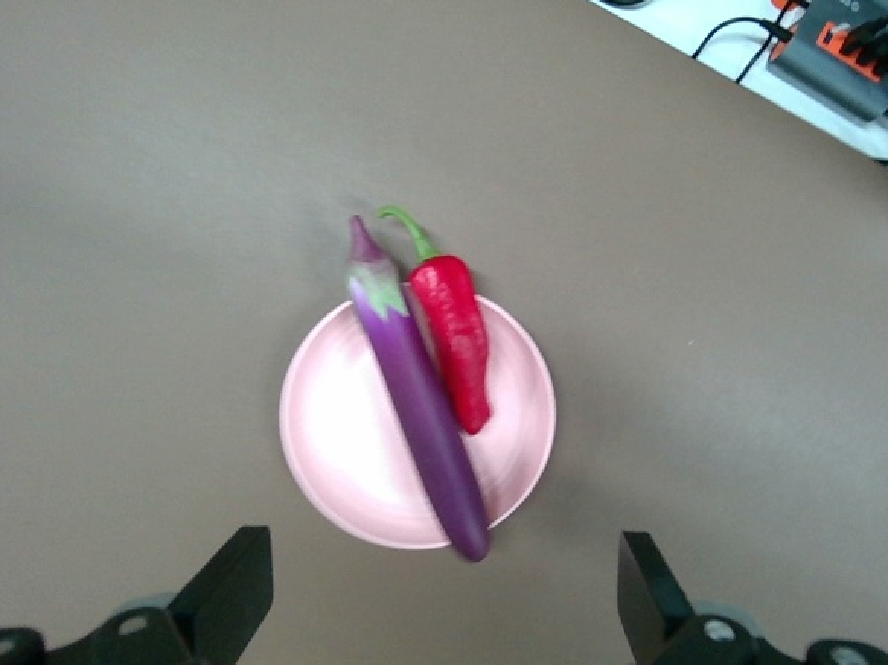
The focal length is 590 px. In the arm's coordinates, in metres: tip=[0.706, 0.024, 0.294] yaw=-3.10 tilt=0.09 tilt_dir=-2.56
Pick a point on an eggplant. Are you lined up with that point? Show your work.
Eggplant: at (419, 396)
Where the gripper would land: (443, 418)
Offset right in the picture ≈ -0.015 m
Offset up in the picture ≈ 0.016 m
Picture right, in the arm's axes = (cos(yaw), sin(yaw)) = (cos(-3.10), sin(-3.10)) = (-0.999, -0.042)
Picture up, in the arm's axes = (-sin(yaw), cos(yaw)) = (0.042, -0.999)
Move = offset right × picture right + offset up × picture up = -0.015 × (-0.999, -0.042) + 0.016 × (0.042, -0.999) = (0.016, -0.015) m
Target = tip + move = (0.706, 0.024) + (0.016, -0.015) = (0.722, 0.009) m
Length of the move = √(0.016² + (-0.015)²) = 0.022 m
Lined up (within 0.02 m)? 0.022 ≥ 0.02, so no
